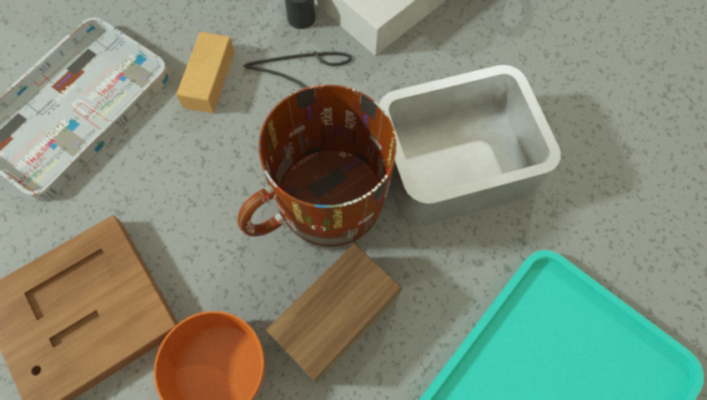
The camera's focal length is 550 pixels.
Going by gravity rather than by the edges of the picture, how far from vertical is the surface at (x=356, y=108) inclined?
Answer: about 0 deg
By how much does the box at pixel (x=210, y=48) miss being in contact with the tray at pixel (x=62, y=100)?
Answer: about 24 millimeters
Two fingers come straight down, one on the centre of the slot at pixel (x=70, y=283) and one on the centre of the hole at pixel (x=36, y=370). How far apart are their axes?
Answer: about 66 millimeters
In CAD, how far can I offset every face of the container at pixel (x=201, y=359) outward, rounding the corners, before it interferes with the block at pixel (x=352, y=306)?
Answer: about 8 millimeters
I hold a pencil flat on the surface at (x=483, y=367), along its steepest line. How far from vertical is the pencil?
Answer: about 90 deg
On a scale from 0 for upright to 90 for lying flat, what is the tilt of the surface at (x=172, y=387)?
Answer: about 15 deg
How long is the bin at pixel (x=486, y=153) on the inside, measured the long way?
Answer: about 114 millimeters
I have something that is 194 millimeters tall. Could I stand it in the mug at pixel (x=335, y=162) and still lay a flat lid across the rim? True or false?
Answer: false
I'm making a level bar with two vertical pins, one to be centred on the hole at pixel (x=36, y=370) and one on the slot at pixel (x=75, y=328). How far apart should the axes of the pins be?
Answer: about 38 millimeters
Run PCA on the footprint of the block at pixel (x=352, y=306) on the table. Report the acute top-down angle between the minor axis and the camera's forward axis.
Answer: about 46 deg
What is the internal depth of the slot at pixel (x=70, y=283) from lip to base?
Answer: about 4 millimeters
